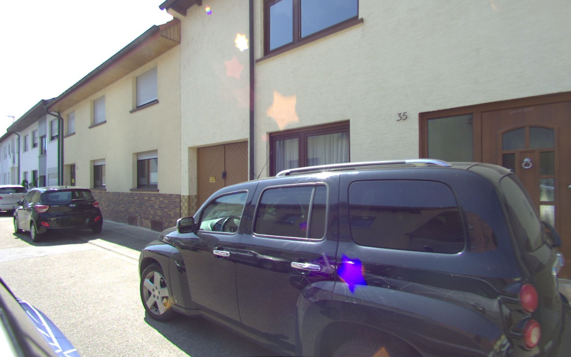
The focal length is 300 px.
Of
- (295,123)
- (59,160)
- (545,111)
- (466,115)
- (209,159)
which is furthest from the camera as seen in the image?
(59,160)

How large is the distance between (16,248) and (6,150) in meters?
32.9

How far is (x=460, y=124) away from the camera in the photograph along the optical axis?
4.02 m

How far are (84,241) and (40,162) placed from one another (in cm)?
1636

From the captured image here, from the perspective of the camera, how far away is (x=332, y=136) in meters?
5.76

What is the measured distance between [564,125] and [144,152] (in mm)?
10616

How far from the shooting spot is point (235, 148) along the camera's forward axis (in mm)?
7305

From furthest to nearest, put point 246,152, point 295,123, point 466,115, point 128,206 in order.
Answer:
point 128,206
point 246,152
point 295,123
point 466,115

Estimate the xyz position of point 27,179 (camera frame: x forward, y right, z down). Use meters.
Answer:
(23.79, -20.35, 0.19)

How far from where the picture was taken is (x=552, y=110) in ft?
11.2

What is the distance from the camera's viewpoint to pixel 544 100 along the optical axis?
136 inches

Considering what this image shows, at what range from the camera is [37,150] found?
2073 cm

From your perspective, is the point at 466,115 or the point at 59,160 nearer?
the point at 466,115

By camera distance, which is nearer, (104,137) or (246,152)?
(246,152)

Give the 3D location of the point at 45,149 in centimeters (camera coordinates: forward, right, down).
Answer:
(1985, -1579, -180)

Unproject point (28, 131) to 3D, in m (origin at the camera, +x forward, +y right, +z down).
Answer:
(22.90, -19.50, -3.42)

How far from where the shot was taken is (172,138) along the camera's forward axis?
347 inches

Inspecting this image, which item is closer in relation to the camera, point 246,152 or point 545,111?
point 545,111

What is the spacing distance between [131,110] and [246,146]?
19.9ft

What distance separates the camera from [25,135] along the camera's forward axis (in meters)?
23.7

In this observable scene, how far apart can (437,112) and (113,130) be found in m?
11.7

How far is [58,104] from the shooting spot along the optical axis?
48.7ft

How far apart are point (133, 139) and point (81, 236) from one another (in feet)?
11.7
